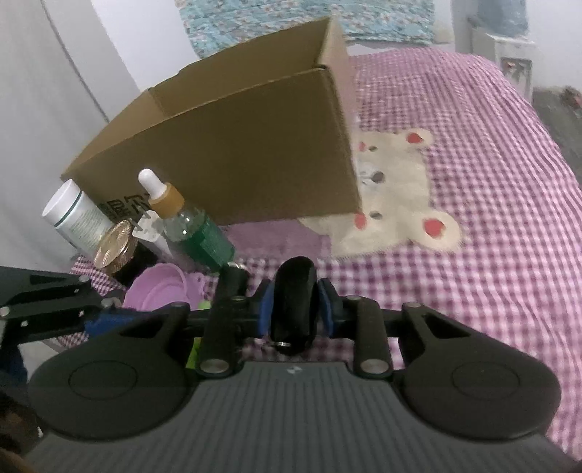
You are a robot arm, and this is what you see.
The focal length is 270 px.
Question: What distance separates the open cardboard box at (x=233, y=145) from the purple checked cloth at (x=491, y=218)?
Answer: 19 cm

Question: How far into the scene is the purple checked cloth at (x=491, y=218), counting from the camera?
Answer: 16 cm

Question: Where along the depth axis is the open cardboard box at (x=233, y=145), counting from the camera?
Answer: 17 cm

